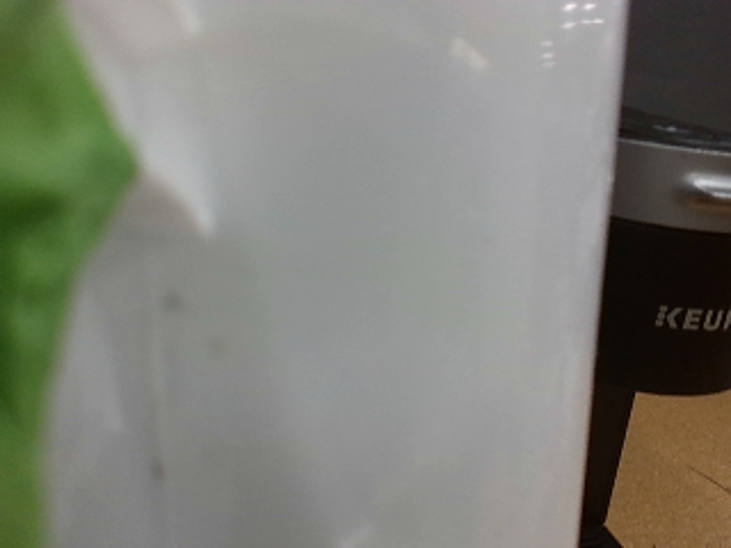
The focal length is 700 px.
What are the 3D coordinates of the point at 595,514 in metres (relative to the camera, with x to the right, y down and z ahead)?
(0.150, 0.166, 0.485)

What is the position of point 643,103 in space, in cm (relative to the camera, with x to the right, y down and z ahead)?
(29.5, -18.8, 78.2)

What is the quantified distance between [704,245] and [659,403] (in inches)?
19.27

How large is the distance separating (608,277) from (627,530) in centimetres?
30.8

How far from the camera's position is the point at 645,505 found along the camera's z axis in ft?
1.86

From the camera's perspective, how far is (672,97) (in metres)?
0.80

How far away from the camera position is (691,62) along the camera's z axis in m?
0.79

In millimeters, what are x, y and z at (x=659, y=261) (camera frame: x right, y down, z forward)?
(121, -5, 302)

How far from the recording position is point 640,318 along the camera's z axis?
311mm

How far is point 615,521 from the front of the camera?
1.786 ft

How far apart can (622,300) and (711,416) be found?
0.49 meters

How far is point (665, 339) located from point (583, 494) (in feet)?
0.66

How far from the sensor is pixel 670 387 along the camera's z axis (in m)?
0.32

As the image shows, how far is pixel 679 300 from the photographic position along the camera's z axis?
1.004ft

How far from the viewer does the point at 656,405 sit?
0.73m

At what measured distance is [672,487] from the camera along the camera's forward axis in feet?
1.95
